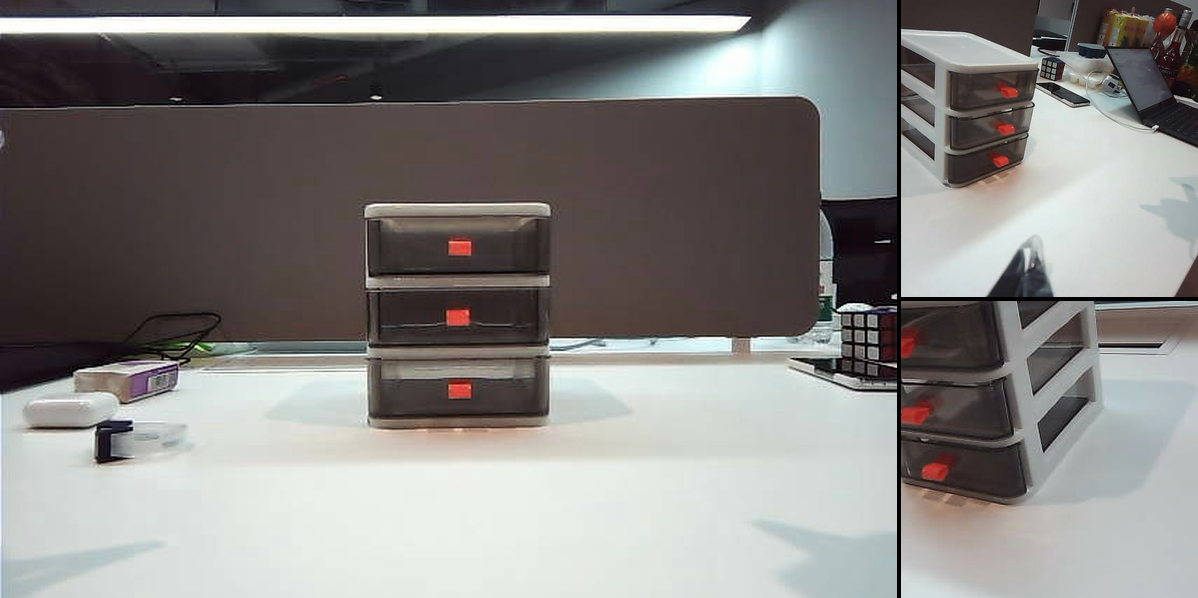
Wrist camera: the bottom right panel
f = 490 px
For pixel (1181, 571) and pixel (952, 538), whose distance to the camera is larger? Farther: pixel (952, 538)
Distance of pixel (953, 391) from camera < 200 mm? No
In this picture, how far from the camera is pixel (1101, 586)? Looks like 290 mm.
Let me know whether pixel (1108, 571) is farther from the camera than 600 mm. No
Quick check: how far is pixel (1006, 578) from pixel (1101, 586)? Approximately 57 mm.
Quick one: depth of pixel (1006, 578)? Roughly 303 mm.
